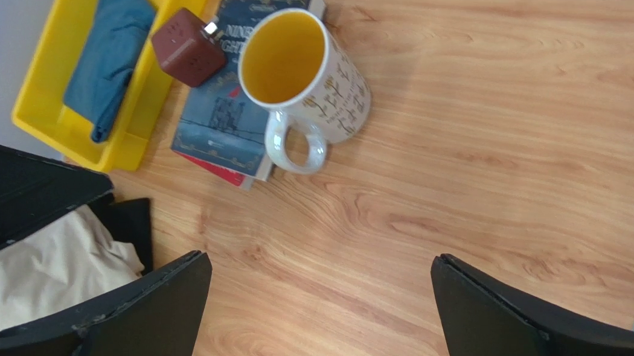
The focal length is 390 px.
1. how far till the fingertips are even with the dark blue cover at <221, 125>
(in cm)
28.5cm
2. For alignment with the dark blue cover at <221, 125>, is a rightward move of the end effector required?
Nope
